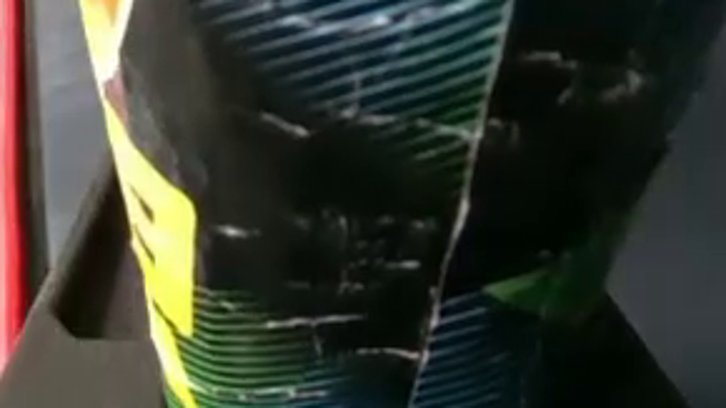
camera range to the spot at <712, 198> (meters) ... 0.258
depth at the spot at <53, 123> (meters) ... 0.267
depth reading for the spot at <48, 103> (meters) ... 0.273
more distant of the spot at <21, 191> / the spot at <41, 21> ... spot at <41, 21>
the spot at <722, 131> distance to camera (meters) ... 0.273
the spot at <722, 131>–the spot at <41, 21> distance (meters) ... 0.244
